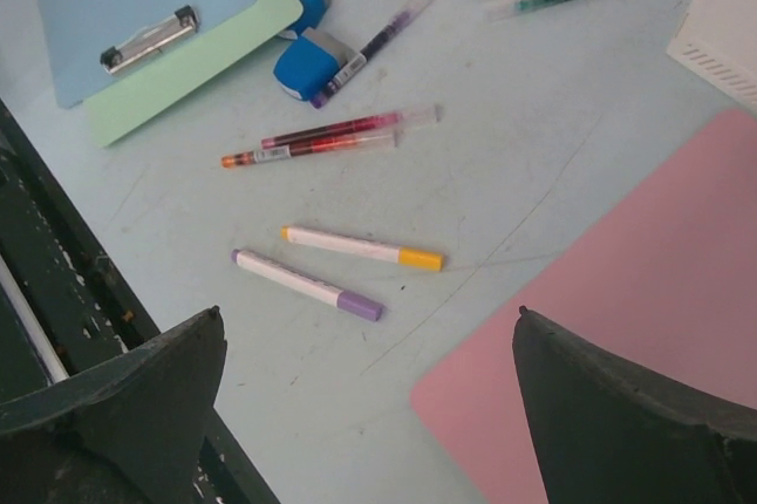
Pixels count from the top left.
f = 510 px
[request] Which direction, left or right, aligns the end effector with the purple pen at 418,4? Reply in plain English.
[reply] Right, I think.
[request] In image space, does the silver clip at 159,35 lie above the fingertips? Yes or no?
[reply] Yes.
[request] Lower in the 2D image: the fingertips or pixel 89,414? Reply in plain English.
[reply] In the 2D image, pixel 89,414 appears lower than the fingertips.
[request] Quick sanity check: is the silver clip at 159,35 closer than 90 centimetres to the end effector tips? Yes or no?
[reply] yes
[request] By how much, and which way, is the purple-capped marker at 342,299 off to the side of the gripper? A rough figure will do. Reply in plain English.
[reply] From here, 2 centimetres to the left.
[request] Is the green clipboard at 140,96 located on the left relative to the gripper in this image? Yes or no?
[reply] yes
